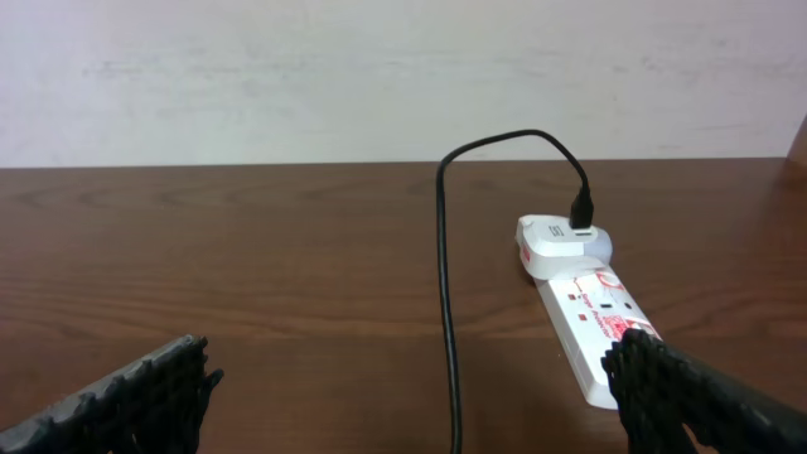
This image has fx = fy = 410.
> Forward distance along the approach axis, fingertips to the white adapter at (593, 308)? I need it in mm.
~185 mm
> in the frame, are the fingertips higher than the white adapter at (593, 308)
No
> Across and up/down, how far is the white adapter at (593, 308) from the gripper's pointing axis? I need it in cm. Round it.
Right by 15 cm, then down by 12 cm
